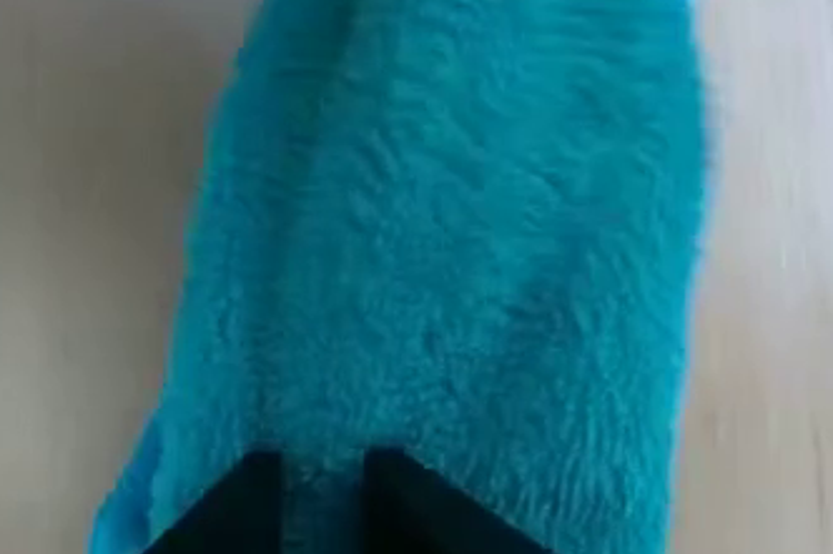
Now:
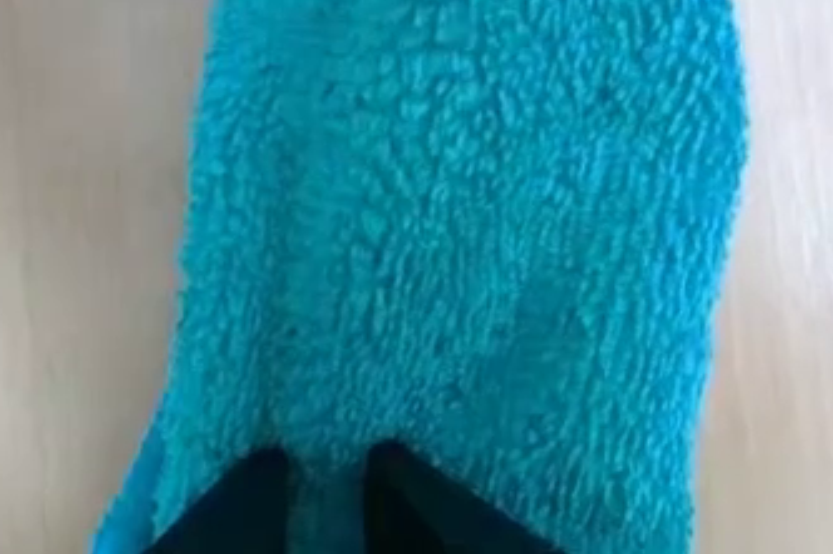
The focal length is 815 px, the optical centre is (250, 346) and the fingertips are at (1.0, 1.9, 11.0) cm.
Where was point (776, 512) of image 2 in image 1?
[746, 497]
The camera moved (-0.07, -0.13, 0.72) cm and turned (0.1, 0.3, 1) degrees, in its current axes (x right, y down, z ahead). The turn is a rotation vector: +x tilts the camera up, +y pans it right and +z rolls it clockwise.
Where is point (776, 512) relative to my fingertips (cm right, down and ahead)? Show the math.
Match in image 1: (746, 497)
Lens distortion: small
Without the rotation = (746, 497) rotated by (-0.1, -0.3, -1) degrees = (743, 489)
Disparity in x = 743 - 776 = -33 px
Pixels from centre = 743 - 250 = 493 px
Depth = (focal length * move right - pixels from centre * move ahead) / disparity = (815 * (-0.07) - 493 * 0.72) / (-33) = (-57.05 - 354.96) / (-33) = -412.01 / (-33) = 12.5 cm
Right of the camera = (x - centre x) * depth / focal length = (776 - 250) * 12.5 / 815 = 8.1 cm
Down from the camera = (y - centre y) * depth / focal length = (512 - 346) * 12.5 / 815 = 2.5 cm
From the fingertips = (right, down, depth) - fingertips = (8.1, 2.5, 12.5) - (1.0, 1.9, 11.0) = (7.1, 0.6, 1.5) cm
Between the fingers? no
